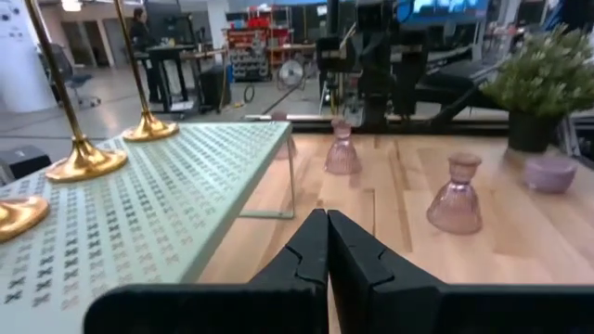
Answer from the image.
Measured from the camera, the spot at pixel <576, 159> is 22.6 in away.
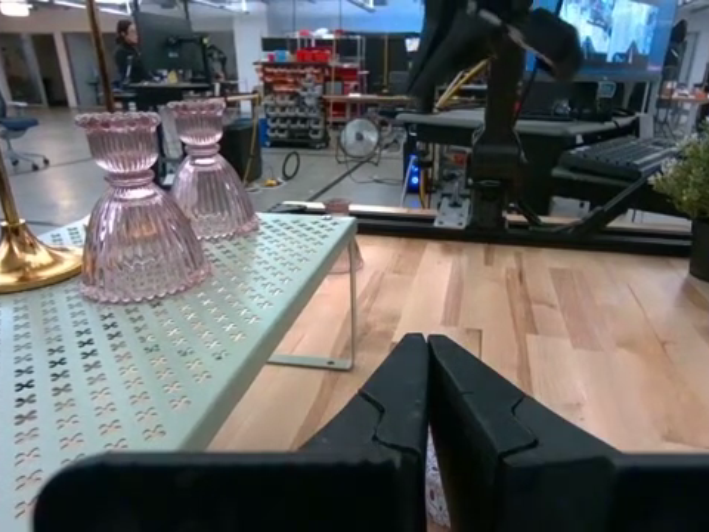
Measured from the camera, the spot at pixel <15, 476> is 6.1 in away.
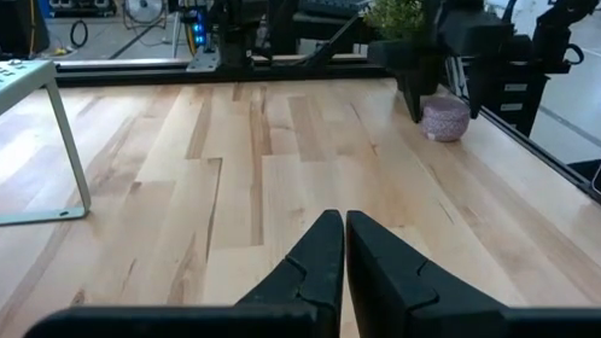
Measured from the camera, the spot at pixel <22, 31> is 131.2 in away.
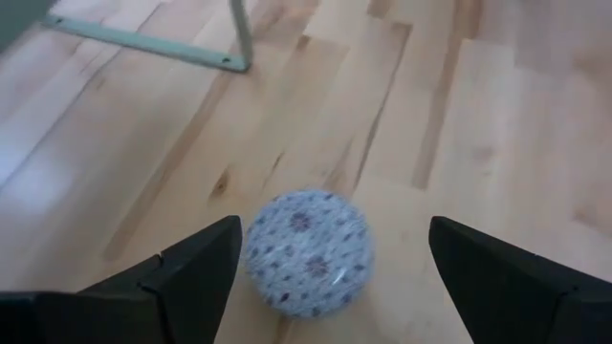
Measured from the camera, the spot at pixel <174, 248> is 3.1 in away.
